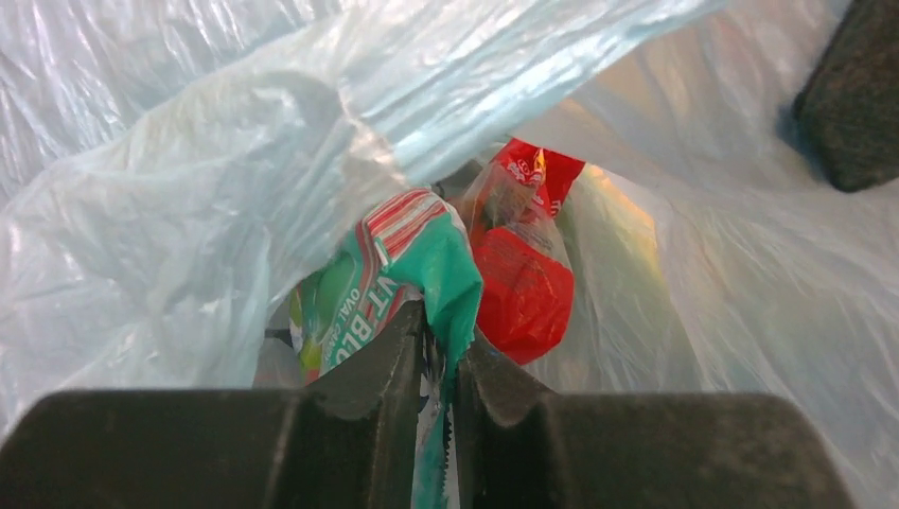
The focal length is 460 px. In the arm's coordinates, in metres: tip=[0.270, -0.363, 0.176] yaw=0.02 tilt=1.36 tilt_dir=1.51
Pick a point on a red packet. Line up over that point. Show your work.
Red packet: pixel (526, 286)
Where the gripper would land: (434, 313)
Error right in the picture: about 0.057 m
Error up in the picture: about 0.032 m
Picture right, in the arm's axes = (cos(yaw), sin(yaw)) = (cos(0.02), sin(0.02)) = (1.000, 0.020)
Picture up, in the arm's axes = (-sin(yaw), cos(yaw)) = (-0.020, 1.000)
Move = error right * picture right + error up * picture up = 0.057 * (1.000, 0.020) + 0.032 * (-0.020, 1.000) = (0.056, 0.033) m
Goal = tip + move = (0.270, -0.363) + (0.056, 0.033) = (0.326, -0.330) m
Length of the move = sqrt(0.056^2 + 0.033^2) = 0.065 m
Lined up before the move (within 0.02 m)? 0.065 >= 0.02, so no
